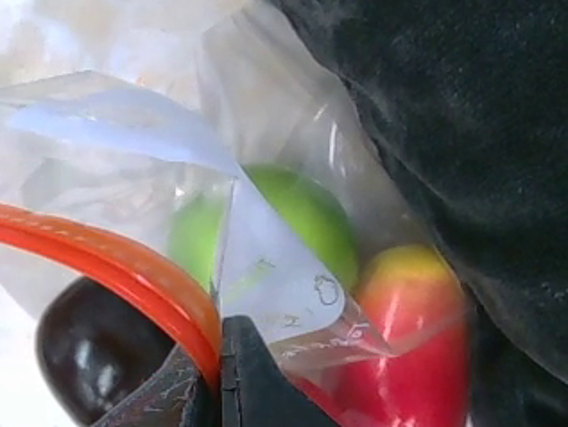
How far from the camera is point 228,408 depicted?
3.65 inches

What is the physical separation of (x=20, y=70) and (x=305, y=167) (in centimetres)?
15.1

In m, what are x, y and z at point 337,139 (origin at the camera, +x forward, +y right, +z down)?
(0.340, 0.025, -0.035)

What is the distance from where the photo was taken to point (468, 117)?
201 millimetres

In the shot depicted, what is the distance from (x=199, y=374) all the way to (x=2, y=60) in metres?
0.29

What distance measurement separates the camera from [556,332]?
213 millimetres

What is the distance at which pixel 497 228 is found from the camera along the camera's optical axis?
0.716 feet

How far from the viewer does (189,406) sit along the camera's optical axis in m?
0.09

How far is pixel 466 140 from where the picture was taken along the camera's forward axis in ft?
0.68

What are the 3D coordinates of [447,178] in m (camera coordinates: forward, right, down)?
(0.225, 0.051, -0.011)

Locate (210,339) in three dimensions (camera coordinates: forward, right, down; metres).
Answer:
(0.121, -0.013, 0.022)

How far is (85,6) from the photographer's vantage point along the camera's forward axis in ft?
1.13

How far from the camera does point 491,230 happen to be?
221 mm

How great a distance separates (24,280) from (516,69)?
26.6 cm

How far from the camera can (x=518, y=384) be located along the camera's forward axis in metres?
0.26

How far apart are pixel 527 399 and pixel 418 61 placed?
0.442ft
